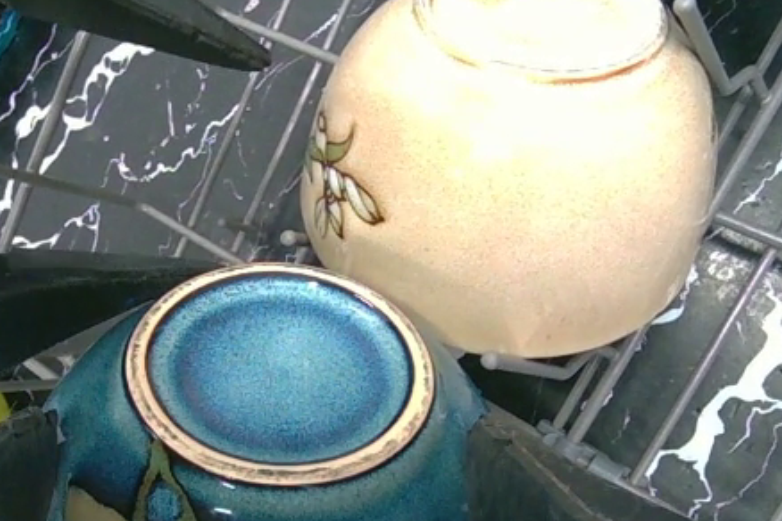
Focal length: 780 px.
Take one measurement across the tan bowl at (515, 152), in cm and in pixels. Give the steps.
Real size ≈ 9.9 cm
Opposite edges: (321, 98), (709, 201)
Apparent size = √((709 - 321)² + (201 - 98)²) = 401 px
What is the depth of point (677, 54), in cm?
17.7
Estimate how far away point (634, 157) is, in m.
0.17
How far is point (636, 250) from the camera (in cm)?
17.9
